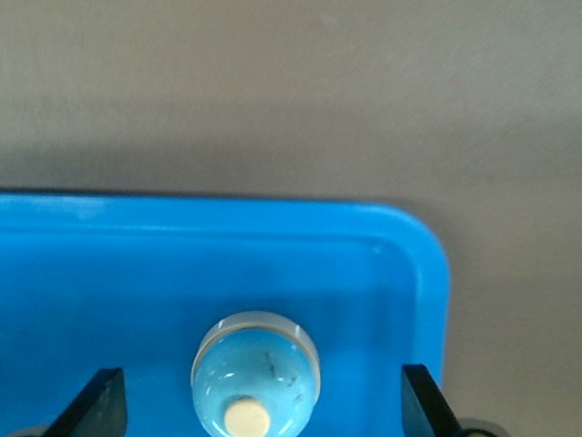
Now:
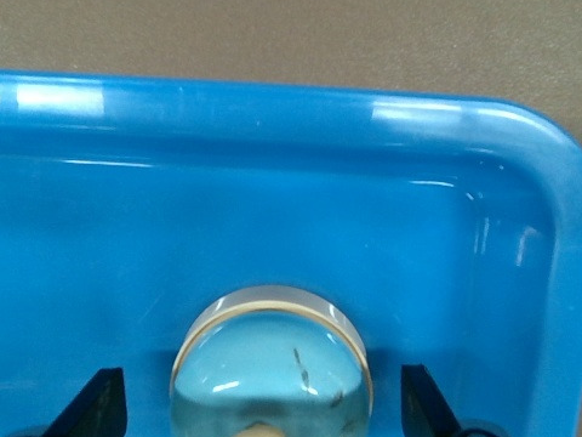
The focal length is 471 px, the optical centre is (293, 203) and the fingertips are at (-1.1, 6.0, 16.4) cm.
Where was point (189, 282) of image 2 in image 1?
[201, 309]
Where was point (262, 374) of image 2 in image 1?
[247, 368]
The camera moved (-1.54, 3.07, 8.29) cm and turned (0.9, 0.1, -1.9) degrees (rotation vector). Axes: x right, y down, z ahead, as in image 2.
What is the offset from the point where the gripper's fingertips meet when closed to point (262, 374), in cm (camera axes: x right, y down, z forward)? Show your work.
Match in image 1: (247, 368)
Lens distortion: small
Corrected for the turn = (247, 368) rotated by (-0.9, -0.1, 1.9) degrees = (240, 375)
Parallax in x = 240 − 262 = -22 px
Pixels from centre = 240 − 293 = -53 px
Depth = (focal length × move right − pixels from centre × move ahead) / parallax = (471 × (-1.54) − (-53) × 8.29) / (-22) = (-725.34 − (-439.37)) / (-22) = -285.97 / (-22) = 13.0 cm
Right of the camera = (x − centre x) × depth / focal length = (262 − 293) × 13.0 / 471 = -0.9 cm
Down from the camera = (y − centre y) × depth / focal length = (374 − 203) × 13.0 / 471 = 4.7 cm
From the fingertips = (right, down, depth) − fingertips = (-0.9, 4.7, 13.0) − (-1.1, 6.0, 16.4) = (0.2, -1.3, -3.4) cm
Would closing now pinch that exact spot? maybe
